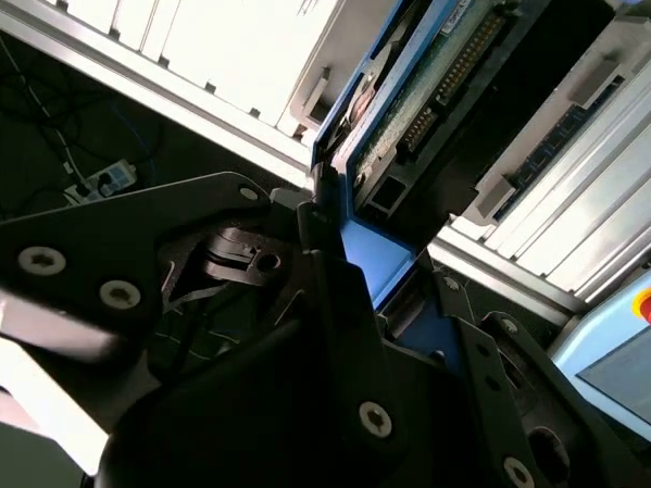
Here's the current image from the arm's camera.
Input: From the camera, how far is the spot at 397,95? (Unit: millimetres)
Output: It's 143 millimetres away.
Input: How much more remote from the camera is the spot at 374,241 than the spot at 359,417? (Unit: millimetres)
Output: Close to 64 millimetres.
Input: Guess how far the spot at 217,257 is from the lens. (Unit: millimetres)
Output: I'd say 105 millimetres.
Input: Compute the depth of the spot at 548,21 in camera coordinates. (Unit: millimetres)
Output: It's 99 millimetres away.
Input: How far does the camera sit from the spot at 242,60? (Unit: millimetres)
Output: Its depth is about 333 millimetres.
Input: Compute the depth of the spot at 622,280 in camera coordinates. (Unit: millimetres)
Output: 426 millimetres or so.
